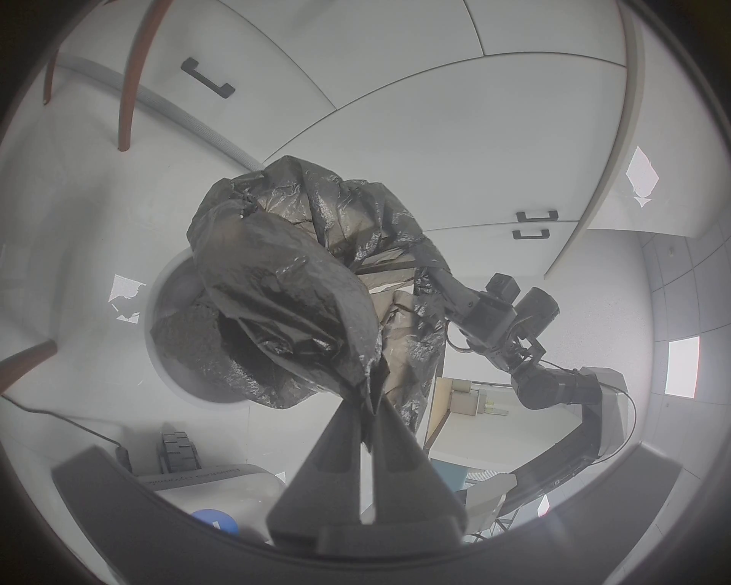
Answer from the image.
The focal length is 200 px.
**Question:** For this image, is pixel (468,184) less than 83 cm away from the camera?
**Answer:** yes

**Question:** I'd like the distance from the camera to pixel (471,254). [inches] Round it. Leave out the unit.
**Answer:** 24

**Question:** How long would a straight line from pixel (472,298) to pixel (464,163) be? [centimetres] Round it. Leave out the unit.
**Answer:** 26

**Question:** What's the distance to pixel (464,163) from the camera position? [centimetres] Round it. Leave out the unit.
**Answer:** 29

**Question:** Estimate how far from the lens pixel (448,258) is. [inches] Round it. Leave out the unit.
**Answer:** 27

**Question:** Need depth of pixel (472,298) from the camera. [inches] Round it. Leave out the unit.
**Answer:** 8

